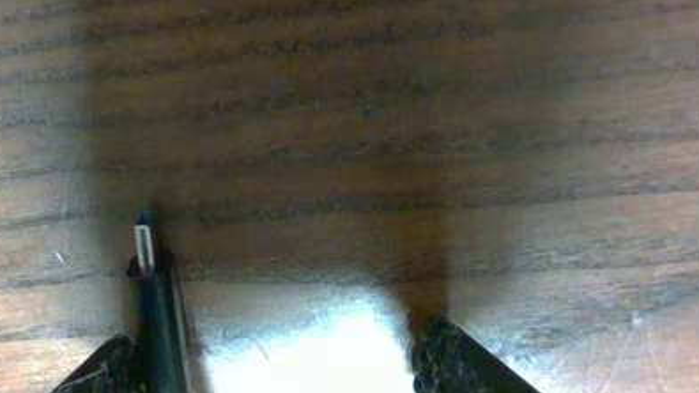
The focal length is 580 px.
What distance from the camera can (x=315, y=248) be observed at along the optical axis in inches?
3.51

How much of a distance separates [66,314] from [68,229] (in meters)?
0.016

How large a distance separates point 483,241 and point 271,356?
39 mm

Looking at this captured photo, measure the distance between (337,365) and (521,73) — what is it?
0.055m

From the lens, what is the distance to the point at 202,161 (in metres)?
0.082

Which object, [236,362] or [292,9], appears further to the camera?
[236,362]

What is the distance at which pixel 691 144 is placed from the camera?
86 mm

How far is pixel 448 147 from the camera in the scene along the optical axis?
8.4 cm

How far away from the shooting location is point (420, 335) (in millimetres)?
97

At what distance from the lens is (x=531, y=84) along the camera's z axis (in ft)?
0.266

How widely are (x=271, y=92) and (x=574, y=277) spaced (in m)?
0.054

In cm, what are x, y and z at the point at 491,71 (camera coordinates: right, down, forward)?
(1.9, -1.7, 8.0)

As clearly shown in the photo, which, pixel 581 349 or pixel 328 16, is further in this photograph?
pixel 581 349

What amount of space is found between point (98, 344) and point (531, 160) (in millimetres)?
75

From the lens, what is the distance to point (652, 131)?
8.5 centimetres

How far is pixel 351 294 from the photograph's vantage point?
0.305ft

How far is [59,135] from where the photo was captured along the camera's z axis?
0.079 m

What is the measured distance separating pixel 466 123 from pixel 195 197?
4.1 centimetres

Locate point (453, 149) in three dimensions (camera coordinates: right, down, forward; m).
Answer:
(0.014, -0.007, 0.084)

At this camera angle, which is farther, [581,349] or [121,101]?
[581,349]

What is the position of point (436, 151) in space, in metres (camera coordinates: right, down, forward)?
(0.012, -0.007, 0.084)
